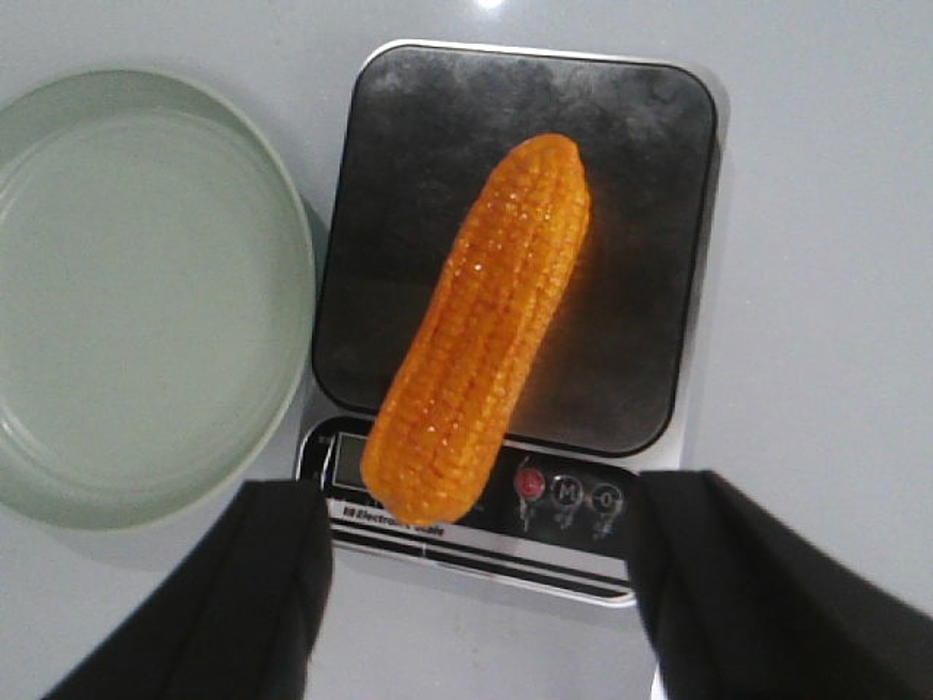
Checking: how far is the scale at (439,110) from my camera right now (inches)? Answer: 10.8
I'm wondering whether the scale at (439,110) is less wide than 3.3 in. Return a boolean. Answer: False
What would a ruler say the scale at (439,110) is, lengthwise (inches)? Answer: 7.8
